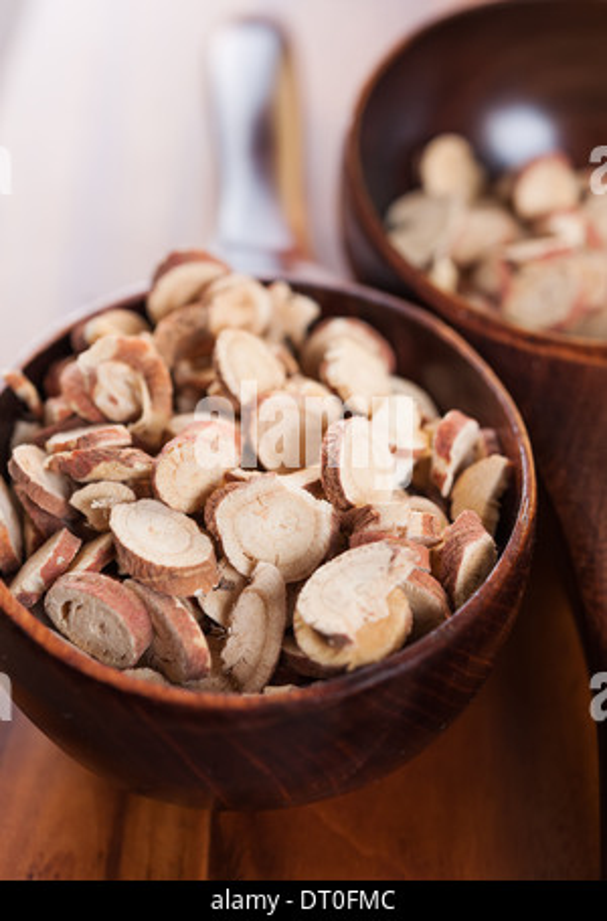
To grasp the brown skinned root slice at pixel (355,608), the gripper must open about 20 millimeters.
